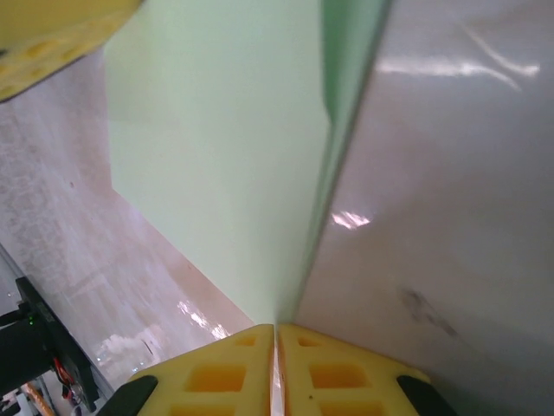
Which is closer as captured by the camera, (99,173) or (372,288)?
(372,288)

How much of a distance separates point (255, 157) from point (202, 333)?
0.076 m

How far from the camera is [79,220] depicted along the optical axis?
0.185 meters

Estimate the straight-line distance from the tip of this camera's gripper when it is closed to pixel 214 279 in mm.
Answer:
29

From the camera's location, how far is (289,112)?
0.224ft

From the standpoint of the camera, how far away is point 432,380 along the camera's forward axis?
0.065 meters

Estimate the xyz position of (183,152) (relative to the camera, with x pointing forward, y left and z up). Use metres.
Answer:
(0.098, 0.027, 0.017)

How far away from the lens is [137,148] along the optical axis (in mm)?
115

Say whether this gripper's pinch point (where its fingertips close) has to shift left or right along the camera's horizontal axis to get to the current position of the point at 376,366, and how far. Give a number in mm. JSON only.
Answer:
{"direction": "right", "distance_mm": 19}

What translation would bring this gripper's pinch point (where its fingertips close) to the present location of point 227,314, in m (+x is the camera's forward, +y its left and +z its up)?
(0.015, 0.017, 0.003)

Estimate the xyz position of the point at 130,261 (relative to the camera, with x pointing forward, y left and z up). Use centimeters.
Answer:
(15.1, 6.6, -2.2)

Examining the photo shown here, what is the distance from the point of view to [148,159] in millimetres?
113

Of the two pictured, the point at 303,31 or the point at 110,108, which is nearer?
the point at 303,31

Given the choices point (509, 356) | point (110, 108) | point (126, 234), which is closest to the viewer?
point (509, 356)

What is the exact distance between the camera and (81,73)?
0.127 m

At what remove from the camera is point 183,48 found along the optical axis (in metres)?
0.084

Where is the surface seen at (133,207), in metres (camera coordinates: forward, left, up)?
(0.132, 0.056, 0.002)

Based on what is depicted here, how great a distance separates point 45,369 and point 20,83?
0.365 meters

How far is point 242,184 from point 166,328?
94 millimetres

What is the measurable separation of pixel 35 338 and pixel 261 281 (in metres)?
0.357

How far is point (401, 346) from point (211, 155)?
0.206 feet

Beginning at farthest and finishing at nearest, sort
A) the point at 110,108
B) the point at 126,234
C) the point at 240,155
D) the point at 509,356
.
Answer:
the point at 126,234, the point at 110,108, the point at 240,155, the point at 509,356

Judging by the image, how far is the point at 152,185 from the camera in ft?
0.381

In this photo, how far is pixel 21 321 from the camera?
0.337m

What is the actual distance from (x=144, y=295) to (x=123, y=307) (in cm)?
3.7

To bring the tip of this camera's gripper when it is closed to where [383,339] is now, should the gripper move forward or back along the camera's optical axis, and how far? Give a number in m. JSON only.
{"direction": "back", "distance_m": 0.024}

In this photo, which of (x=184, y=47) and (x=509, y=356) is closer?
(x=509, y=356)
